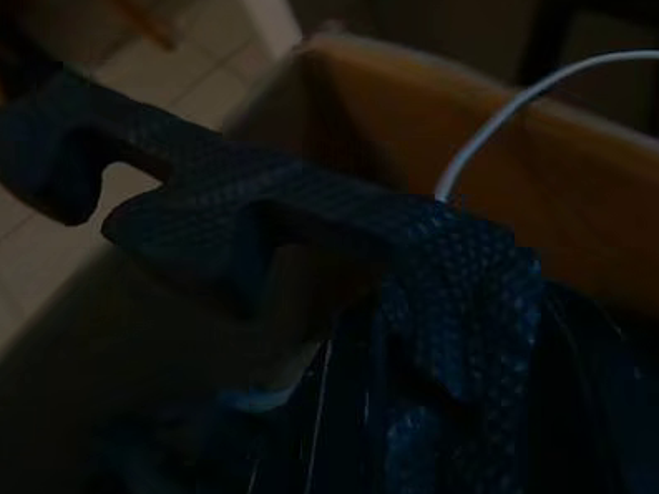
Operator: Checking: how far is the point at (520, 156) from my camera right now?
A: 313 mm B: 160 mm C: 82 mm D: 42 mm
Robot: A
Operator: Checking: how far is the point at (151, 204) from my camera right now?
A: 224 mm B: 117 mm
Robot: B
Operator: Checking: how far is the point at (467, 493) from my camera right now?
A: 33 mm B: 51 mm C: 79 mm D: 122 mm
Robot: C
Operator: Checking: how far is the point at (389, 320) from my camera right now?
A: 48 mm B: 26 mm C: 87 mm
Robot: C
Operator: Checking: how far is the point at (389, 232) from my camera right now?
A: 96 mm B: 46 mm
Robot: A
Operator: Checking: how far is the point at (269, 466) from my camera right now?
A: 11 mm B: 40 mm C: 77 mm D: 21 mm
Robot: C
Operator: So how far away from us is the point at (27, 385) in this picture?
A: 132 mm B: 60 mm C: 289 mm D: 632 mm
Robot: C
